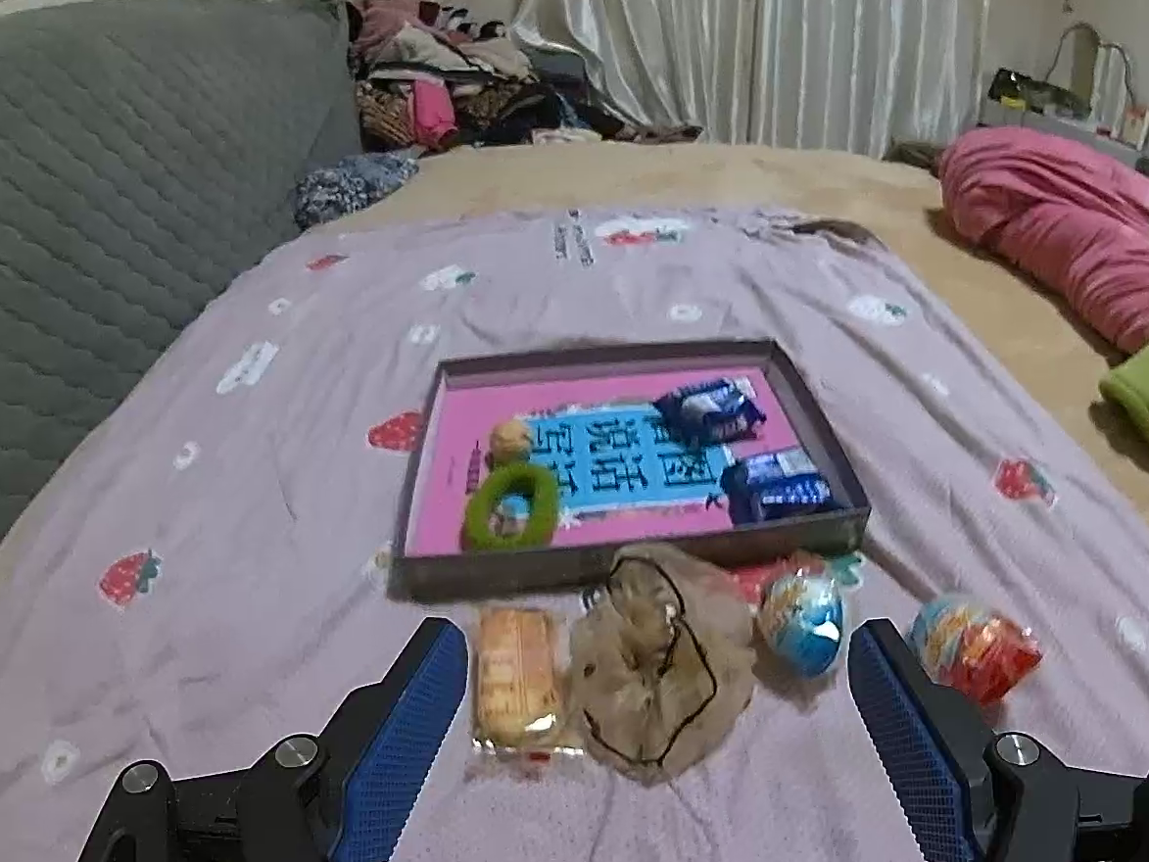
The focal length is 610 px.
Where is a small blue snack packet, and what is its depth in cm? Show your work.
Pixel: (713, 410)
Edges: (667, 425), (753, 399)
Apparent span = √((753 - 667)² + (425 - 399)²) = 90 px
Actual span ≈ 7.1 cm
Distance = focal length × actual span / apparent span = 610 × 7.1 / 90 = 48.1 cm
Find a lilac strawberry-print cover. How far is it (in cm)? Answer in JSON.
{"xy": [191, 605], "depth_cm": 30.5}
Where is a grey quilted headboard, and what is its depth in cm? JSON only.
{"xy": [213, 101], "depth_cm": 71.8}
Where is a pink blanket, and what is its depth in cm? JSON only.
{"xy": [1056, 208], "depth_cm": 73.8}
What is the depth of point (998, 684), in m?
0.26
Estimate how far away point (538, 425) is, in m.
0.49
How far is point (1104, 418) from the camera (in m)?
0.53
